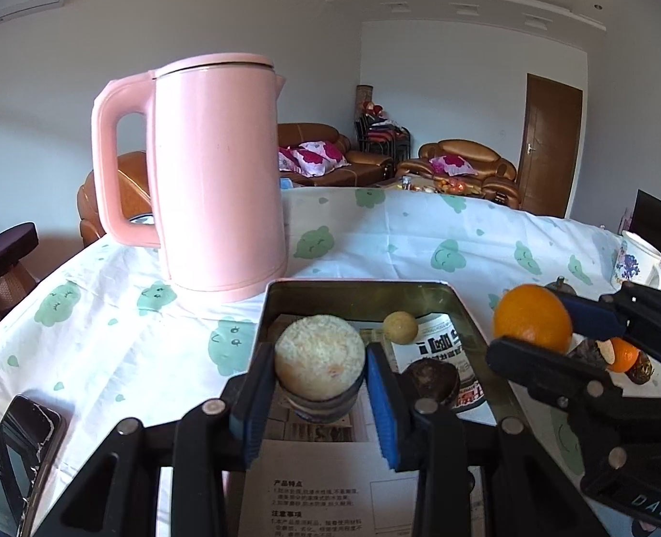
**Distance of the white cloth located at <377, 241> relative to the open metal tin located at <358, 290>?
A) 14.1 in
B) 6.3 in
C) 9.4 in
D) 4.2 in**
B)

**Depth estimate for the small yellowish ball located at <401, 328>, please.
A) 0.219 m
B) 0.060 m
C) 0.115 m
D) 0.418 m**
A)

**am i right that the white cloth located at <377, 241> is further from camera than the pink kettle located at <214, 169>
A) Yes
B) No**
A)

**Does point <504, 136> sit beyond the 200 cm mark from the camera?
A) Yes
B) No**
A)

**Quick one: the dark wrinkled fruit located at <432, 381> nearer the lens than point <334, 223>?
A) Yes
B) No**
A)

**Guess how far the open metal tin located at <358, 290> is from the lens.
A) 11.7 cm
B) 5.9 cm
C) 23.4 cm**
C)

